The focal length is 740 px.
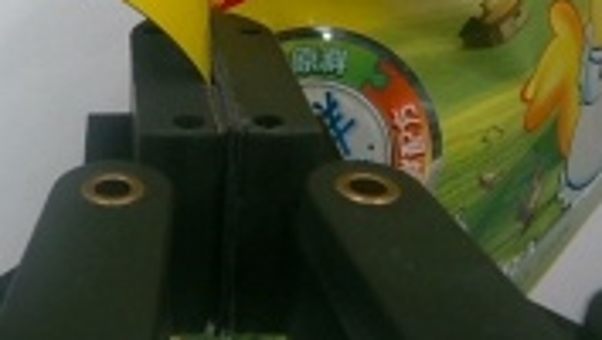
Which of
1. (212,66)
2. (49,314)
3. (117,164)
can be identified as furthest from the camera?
(212,66)

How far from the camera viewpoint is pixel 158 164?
8.4cm

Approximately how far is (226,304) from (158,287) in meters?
0.032

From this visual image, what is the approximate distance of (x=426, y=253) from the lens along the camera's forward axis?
0.070 m

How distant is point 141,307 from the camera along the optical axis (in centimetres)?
6.0

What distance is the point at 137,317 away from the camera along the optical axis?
0.059 meters

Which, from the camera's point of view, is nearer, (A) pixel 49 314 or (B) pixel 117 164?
(A) pixel 49 314

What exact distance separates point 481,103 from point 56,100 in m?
0.168

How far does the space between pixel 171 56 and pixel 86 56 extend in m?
0.170

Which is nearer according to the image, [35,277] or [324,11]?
[35,277]

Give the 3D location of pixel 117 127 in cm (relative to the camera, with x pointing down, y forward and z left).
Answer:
(-0.5, 9.5, 2.4)

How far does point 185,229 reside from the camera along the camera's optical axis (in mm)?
87

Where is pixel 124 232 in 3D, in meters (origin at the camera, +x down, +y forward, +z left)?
(0.006, 0.069, 0.017)

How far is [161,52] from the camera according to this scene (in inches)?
4.04

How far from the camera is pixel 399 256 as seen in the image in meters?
0.069

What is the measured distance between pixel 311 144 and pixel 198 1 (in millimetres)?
32

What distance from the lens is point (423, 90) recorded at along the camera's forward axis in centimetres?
11.7

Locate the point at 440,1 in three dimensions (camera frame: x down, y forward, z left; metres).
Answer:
(-0.025, 0.112, -0.020)

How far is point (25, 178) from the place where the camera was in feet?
0.739

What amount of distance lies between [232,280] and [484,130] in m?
0.053

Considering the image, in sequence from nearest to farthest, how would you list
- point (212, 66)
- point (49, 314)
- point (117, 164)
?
1. point (49, 314)
2. point (117, 164)
3. point (212, 66)

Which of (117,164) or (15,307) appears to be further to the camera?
(117,164)
